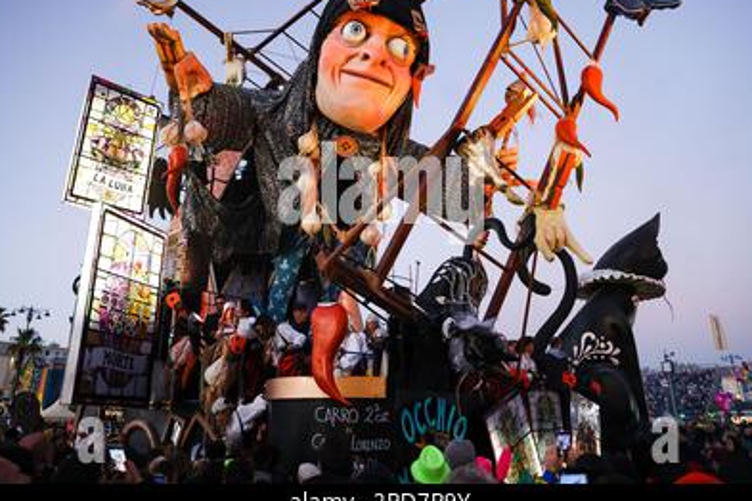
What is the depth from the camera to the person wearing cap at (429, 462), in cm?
346.7
